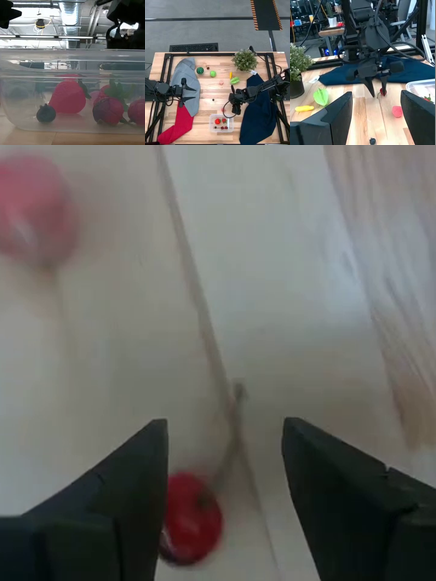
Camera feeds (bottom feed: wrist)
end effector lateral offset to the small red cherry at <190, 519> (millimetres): 10 left
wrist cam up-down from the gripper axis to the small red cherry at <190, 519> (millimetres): 20 down
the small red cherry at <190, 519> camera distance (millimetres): 106
